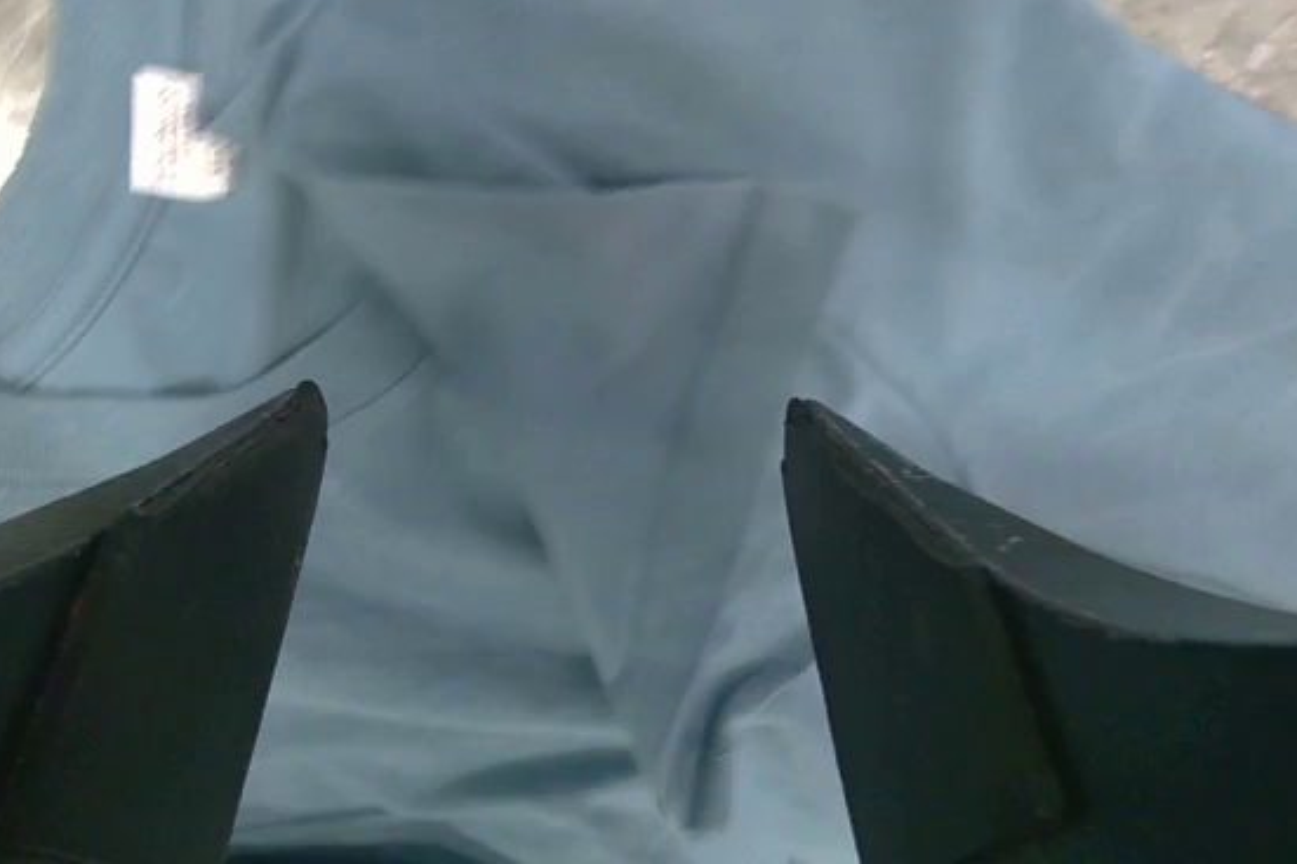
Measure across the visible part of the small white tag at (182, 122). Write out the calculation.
Actual size ~ 2.6 cm
Opposite edges: (182, 74), (182, 198)
Apparent size = 198 - 74 = 124 px
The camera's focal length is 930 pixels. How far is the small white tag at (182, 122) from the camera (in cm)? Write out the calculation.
Depth = focal length * actual size / apparent size = 930 * 2.6 / 124 = 19.5 cm
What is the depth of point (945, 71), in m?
0.229
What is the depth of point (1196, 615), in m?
0.066
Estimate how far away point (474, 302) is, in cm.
21.2
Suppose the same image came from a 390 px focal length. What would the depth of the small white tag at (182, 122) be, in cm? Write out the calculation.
Depth = focal length * actual size / apparent size = 390 * 2.6 / 124 = 8.2 cm
